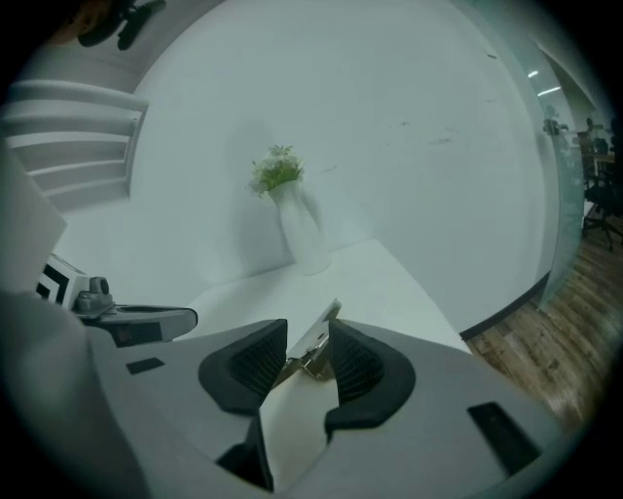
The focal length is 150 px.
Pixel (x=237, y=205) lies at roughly four hundred ninety-seven millimetres from the camera.
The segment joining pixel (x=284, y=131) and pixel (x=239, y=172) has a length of two hundred ten millimetres.
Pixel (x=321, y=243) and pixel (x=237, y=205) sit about three hundred fifty-four millimetres from each other.
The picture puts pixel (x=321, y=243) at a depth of three hundred seventy-five millimetres.
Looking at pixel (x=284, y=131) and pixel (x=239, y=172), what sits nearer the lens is pixel (x=284, y=131).
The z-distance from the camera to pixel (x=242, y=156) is four hundred forty-one millimetres.
